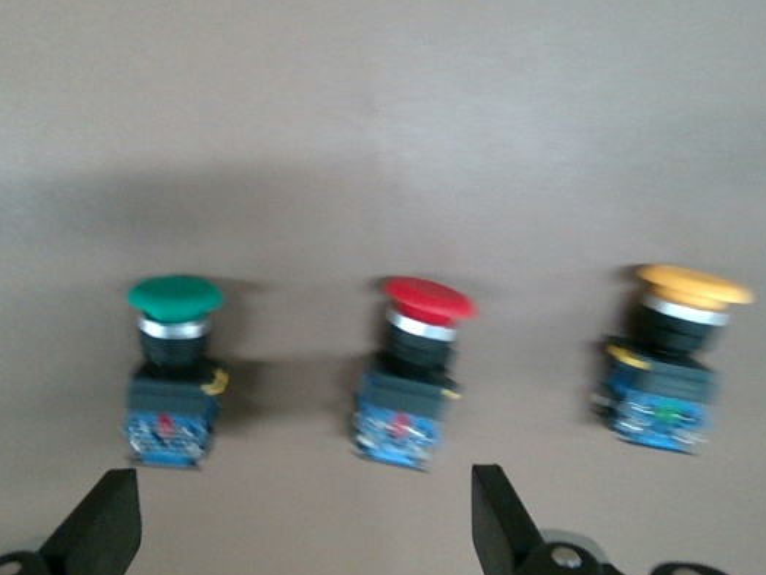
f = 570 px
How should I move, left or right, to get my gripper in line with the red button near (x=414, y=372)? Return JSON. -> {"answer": "right"}
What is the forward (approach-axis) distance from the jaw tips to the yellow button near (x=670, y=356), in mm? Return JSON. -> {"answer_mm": 83}
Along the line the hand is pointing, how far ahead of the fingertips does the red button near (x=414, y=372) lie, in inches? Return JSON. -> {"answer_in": 3.0}
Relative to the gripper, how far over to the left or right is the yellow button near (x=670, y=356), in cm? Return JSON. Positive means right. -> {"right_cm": 15.5}
